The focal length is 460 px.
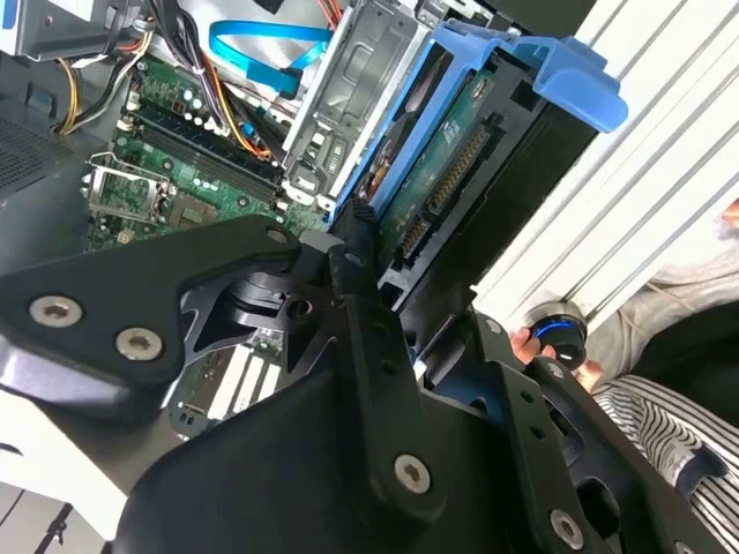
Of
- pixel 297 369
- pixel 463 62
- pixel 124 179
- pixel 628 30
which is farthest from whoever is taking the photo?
pixel 124 179

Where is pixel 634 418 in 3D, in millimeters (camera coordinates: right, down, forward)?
(453, 244, 770)

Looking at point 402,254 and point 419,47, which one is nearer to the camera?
point 402,254

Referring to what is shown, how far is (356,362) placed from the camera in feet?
0.258

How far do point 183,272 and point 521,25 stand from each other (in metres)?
0.210

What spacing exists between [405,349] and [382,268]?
1.89 inches

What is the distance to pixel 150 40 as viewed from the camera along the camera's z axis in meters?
0.361

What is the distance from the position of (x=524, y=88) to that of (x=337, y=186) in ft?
0.606

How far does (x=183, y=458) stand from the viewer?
5.8cm

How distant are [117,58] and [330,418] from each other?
1.385 feet

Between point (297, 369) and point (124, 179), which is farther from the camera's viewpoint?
point (124, 179)

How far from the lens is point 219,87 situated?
1.104 ft

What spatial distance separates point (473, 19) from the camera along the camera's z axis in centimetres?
22.4

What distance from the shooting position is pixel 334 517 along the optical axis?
0.198 feet

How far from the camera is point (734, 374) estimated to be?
64.8cm

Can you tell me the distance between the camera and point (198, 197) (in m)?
0.438

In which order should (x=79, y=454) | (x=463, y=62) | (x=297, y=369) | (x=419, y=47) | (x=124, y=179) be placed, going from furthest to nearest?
(x=124, y=179) > (x=419, y=47) > (x=463, y=62) > (x=297, y=369) > (x=79, y=454)

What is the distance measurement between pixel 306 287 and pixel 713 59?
44.4cm

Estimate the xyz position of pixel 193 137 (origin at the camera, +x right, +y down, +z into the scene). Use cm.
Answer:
(-14.7, -11.6, 38.6)

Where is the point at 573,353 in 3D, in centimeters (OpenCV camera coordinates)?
(21.4, 8.2, 47.4)

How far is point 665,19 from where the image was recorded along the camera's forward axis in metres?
0.366

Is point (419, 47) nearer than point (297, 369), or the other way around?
point (297, 369)

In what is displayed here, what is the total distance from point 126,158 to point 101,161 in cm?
2.1
